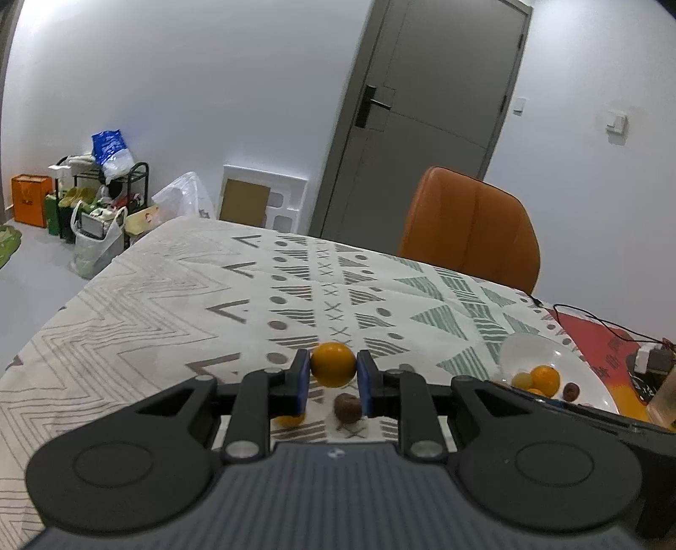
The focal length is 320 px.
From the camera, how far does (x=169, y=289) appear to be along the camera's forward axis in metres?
0.303

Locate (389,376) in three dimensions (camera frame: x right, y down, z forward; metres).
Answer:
(0.019, 0.033, 0.105)

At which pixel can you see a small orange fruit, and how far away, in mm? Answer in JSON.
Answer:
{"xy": [333, 363], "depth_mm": 132}

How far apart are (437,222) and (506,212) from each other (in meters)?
0.258

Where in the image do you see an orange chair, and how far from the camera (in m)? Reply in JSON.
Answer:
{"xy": [468, 228], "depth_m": 0.789}

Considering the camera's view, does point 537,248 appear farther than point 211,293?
Yes

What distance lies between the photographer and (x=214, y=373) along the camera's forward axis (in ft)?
0.747

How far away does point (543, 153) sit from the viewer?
1132 millimetres

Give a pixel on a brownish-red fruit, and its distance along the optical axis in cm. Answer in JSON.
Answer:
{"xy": [347, 406], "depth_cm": 22.6}

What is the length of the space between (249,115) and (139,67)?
29.67 inches

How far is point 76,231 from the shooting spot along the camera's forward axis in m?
1.188

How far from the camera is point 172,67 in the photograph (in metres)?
1.207

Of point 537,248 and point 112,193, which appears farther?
point 112,193

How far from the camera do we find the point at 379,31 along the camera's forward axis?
3.937 ft

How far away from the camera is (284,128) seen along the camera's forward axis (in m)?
1.459

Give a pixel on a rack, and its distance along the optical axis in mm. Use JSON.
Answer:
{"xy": [146, 177], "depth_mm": 1473}

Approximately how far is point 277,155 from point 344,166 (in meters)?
0.358

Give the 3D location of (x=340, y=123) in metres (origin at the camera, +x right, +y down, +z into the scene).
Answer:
(0.027, -0.808, 1.459)

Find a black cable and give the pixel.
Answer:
(600, 317)

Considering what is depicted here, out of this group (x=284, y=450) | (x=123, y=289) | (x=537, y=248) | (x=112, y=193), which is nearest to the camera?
(x=284, y=450)

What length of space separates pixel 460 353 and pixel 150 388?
1.042 feet

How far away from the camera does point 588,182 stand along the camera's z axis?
2.842 feet
